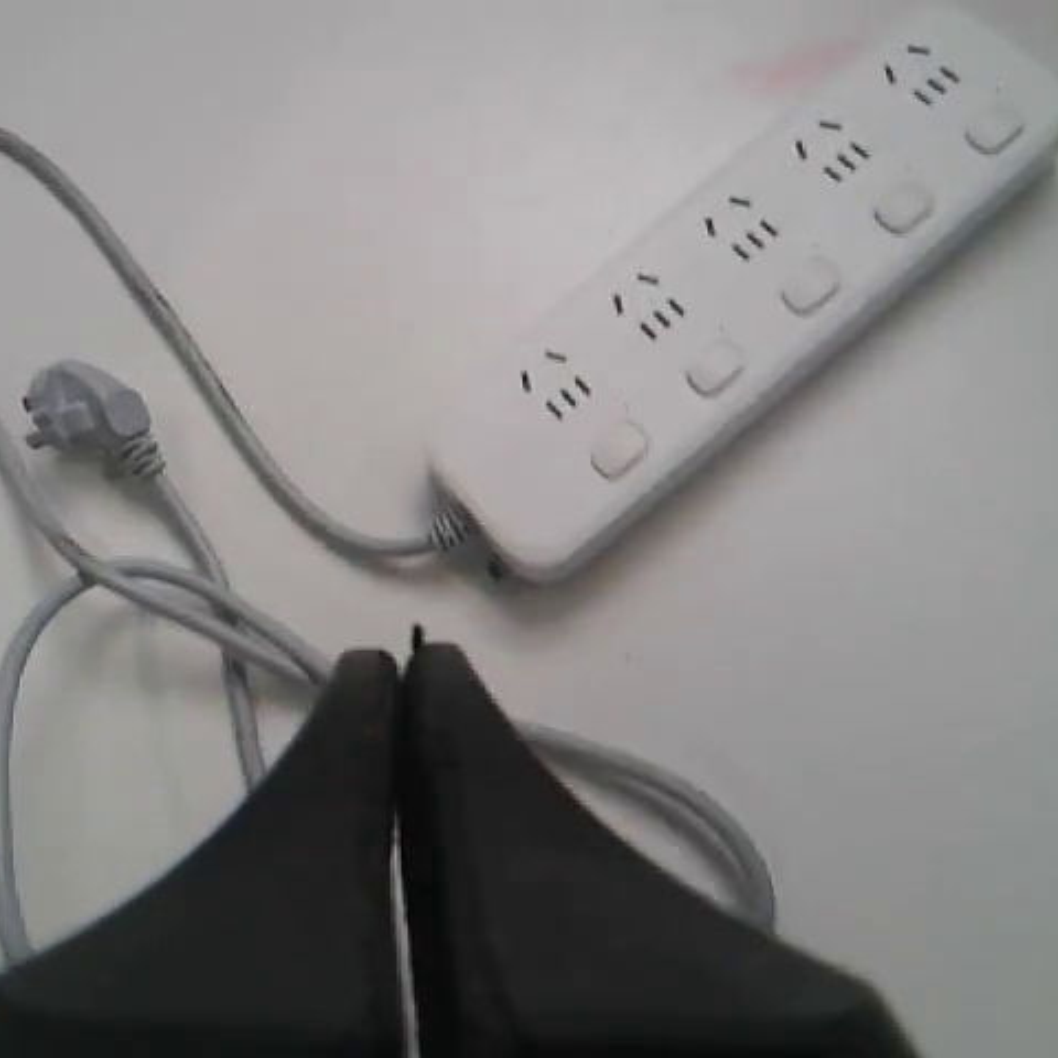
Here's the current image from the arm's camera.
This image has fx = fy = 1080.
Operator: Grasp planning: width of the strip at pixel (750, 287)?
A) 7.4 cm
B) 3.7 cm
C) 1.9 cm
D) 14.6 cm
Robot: A
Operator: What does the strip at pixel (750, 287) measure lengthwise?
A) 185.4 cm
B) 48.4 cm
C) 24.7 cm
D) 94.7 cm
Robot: C
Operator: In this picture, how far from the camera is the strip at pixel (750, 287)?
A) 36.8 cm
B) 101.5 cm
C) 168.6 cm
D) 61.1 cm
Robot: A
